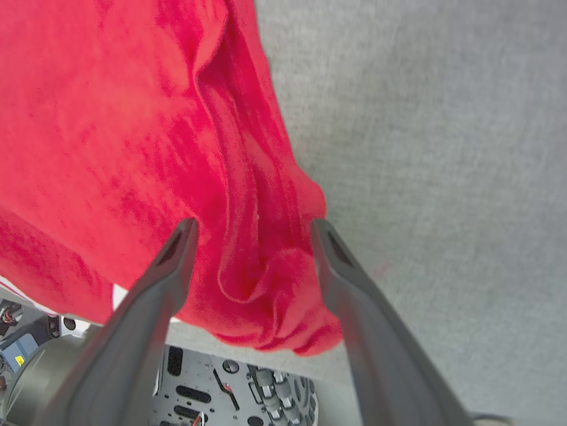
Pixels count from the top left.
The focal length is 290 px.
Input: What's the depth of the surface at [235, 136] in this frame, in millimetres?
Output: 122
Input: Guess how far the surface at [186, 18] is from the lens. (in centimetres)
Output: 11.1
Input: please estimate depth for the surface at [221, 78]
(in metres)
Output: 0.119
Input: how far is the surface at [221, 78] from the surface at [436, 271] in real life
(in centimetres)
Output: 13.2
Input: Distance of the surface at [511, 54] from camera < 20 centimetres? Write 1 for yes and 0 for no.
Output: 1
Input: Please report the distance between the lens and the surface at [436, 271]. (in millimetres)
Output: 144
